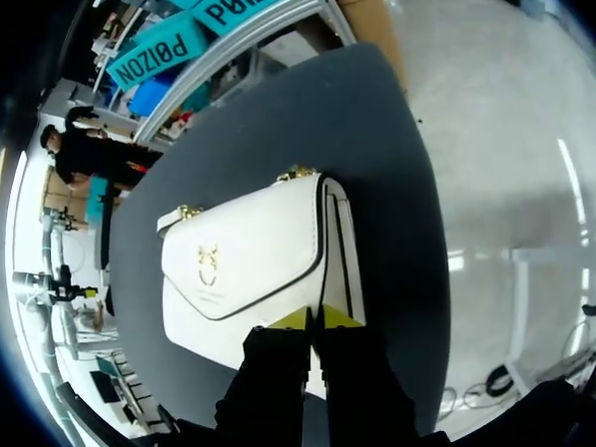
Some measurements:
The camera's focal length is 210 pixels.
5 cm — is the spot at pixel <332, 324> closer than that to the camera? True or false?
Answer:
false
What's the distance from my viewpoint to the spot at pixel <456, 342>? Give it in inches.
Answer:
approximately 24.2 in
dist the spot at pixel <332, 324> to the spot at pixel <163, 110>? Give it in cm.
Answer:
approximately 92.1 cm
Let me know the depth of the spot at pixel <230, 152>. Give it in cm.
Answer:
approximately 24.4 cm
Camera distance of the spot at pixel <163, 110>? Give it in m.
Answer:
approximately 0.627 m
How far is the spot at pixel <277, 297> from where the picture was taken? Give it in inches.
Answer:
approximately 4.7 in
